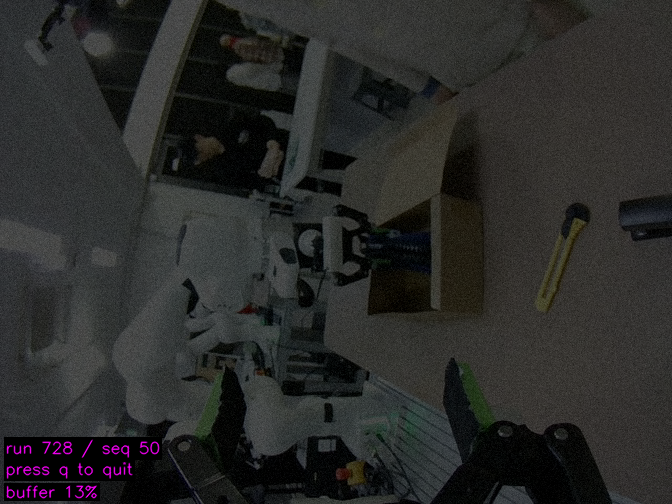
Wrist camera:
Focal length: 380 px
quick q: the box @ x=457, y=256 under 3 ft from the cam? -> Yes
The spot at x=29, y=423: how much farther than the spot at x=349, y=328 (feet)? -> ~3.1 ft
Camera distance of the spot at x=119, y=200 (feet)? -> ~14.6 ft
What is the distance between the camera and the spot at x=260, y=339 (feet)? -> ~8.0 ft
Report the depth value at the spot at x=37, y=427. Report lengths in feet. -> ~6.9 ft
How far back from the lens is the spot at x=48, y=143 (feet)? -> ~7.0 ft
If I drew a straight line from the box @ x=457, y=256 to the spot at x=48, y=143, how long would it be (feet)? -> ~9.5 ft
